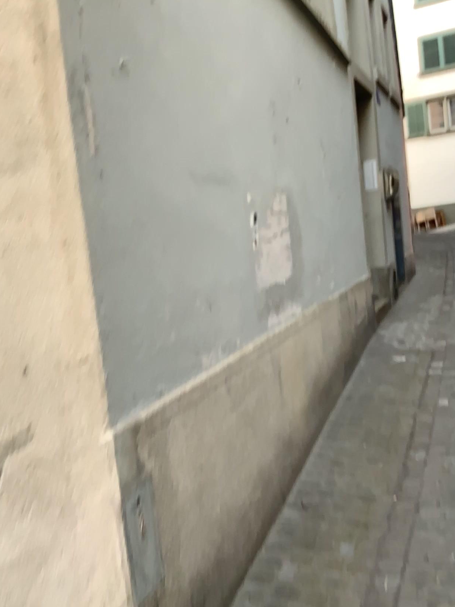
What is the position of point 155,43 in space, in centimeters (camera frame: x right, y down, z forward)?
(-22, -81, 186)

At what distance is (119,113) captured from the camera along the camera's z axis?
1633mm

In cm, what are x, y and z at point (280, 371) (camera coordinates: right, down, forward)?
(25, 32, 283)

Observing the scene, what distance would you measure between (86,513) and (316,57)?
3565 mm

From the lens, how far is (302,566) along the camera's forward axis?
224cm

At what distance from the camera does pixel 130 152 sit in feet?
5.51

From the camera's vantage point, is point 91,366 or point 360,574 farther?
point 360,574

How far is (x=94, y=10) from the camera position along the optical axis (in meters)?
1.53

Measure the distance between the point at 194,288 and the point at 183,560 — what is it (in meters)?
0.85

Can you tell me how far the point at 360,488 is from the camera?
2768 millimetres

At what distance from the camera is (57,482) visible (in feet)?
4.19

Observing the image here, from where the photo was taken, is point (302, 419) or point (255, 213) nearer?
point (255, 213)

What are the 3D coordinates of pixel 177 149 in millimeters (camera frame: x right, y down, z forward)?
(-164, -506, 1962)

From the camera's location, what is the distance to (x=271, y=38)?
10.1ft

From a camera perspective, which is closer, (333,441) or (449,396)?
(333,441)

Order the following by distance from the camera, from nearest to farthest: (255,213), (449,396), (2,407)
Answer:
(2,407)
(255,213)
(449,396)

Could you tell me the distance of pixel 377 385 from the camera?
4.13 metres

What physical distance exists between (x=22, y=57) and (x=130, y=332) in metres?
0.72

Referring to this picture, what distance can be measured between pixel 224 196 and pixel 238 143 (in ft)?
1.06

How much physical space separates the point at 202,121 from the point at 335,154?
251 centimetres

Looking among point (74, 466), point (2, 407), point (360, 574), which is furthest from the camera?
point (360, 574)

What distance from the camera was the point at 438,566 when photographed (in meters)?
2.16

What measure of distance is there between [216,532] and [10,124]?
1.45 metres
